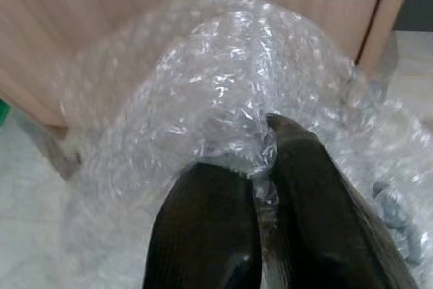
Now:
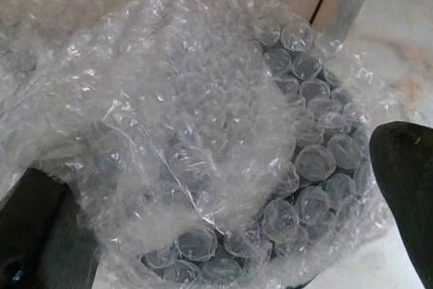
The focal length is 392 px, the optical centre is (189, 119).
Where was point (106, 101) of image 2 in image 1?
moved
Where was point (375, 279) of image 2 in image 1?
out of view
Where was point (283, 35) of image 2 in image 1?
moved
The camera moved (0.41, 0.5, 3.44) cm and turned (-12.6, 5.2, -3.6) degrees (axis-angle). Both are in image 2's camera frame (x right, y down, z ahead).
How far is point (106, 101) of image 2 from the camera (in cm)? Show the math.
Same point in image 1: it moved, so can't triangulate
Depth ≈ 10.0 cm
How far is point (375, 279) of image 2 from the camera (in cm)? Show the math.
Same point in image 1: out of view, so can't triangulate
Depth ≈ 63.6 cm
